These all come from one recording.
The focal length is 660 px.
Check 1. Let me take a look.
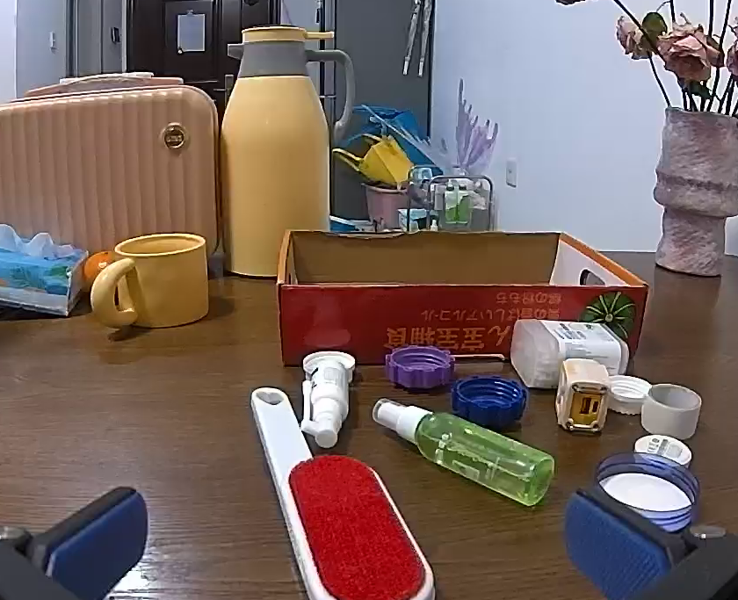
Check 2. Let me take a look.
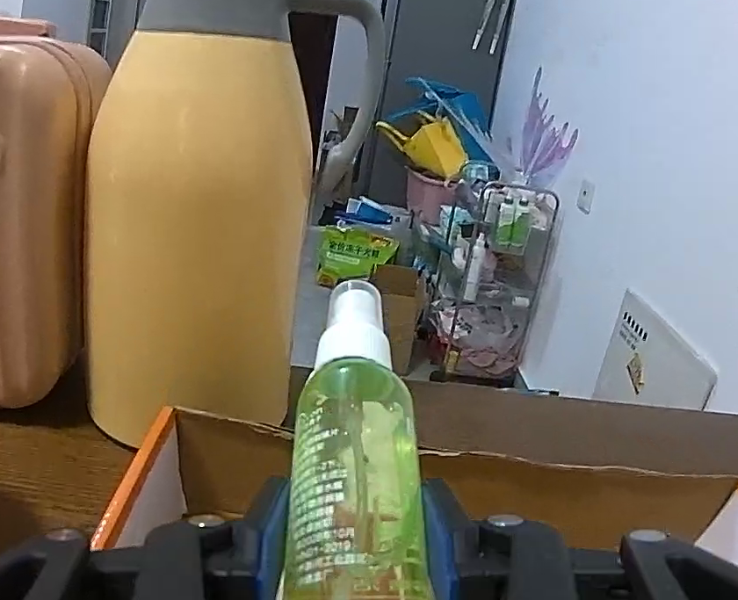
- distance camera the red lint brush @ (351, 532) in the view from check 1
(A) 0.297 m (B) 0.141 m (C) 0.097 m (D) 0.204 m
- A
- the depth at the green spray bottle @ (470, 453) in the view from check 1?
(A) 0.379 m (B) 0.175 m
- A
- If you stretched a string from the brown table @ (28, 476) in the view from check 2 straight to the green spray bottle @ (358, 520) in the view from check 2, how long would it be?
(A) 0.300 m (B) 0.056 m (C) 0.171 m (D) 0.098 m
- A
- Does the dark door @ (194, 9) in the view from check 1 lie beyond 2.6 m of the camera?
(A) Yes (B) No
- A
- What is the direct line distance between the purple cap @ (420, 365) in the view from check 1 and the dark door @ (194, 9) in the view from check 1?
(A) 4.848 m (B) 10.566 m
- A
